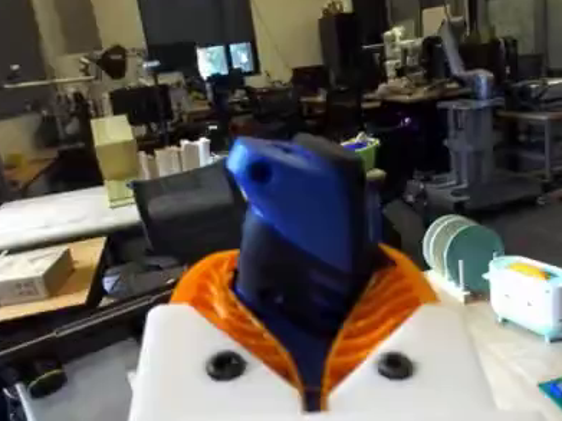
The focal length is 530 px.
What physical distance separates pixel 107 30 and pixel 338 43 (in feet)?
8.227

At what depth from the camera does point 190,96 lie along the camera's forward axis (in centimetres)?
549.9

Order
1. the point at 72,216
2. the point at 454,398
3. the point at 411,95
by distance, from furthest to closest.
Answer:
the point at 411,95, the point at 72,216, the point at 454,398

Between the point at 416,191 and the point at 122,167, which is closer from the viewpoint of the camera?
the point at 122,167

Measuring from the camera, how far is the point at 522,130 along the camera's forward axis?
453.9cm

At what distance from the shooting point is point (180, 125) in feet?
16.426

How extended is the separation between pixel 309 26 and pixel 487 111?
9.489ft

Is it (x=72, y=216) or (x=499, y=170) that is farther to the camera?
(x=499, y=170)

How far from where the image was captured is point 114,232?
2131mm

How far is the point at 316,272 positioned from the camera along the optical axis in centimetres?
14.8

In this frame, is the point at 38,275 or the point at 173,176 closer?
the point at 38,275

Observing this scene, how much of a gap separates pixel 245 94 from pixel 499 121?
98.02 inches

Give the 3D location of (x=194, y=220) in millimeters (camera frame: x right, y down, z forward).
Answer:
(-340, 40, 2101)

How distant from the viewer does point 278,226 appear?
150mm

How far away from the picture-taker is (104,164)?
8.383ft

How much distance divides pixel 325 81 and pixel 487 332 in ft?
17.117

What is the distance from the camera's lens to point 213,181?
2197 millimetres

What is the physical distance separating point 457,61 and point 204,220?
3.150 m

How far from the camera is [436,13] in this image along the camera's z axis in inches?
219.00

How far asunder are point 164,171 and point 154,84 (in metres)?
2.673

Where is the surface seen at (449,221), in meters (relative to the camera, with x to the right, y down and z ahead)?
(0.305, 0.021, 0.943)

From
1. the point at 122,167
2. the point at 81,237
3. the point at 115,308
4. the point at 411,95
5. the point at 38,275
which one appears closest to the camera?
the point at 115,308

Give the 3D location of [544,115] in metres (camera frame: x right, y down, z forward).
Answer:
(2.063, -0.746, 4.046)
